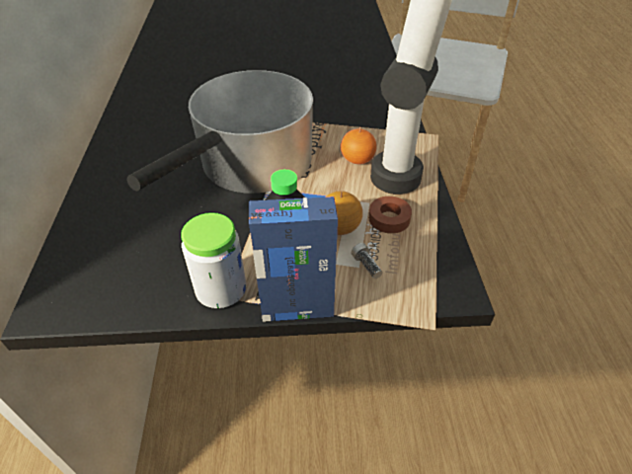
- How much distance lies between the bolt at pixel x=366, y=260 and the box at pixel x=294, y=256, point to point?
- 16.3 cm or so.
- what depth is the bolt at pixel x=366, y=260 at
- I'd say 67.9 cm.
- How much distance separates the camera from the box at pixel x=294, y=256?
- Estimated at 54.6 cm.
